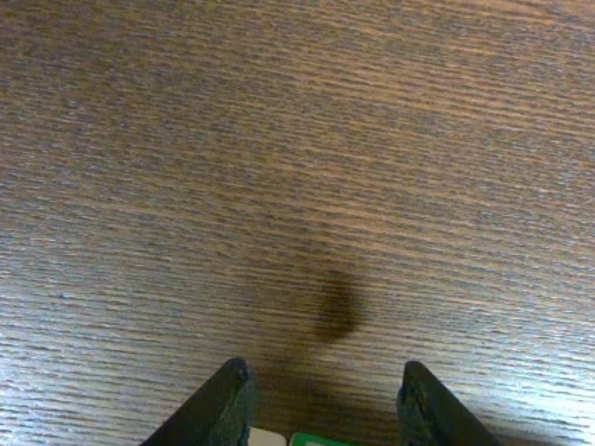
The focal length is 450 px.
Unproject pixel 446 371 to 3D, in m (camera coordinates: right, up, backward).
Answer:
(0.038, -0.038, -0.114)

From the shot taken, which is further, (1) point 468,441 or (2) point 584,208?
(2) point 584,208

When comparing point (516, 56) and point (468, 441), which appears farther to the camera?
point (516, 56)

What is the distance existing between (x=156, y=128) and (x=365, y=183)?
5.4cm

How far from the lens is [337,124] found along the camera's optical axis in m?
0.112

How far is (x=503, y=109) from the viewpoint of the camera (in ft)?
0.358

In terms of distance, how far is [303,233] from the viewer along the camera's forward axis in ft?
0.374

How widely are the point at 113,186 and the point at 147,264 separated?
2.1cm

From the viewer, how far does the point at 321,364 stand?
4.56 inches

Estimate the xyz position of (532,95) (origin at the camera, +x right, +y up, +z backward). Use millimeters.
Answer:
(59, 32, -108)

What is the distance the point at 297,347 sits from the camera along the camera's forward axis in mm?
116

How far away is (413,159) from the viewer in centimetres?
11.1

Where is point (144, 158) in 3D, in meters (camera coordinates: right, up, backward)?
(-0.038, 0.016, -0.116)

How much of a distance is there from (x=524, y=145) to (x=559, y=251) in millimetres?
28

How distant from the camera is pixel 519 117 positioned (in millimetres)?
109

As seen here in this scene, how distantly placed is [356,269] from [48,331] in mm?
81

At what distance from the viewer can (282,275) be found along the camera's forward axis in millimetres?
115

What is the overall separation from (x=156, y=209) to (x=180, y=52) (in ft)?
0.131

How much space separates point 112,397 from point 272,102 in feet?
0.284

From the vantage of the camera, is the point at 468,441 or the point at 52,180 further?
the point at 52,180

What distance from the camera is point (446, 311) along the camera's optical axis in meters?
0.113
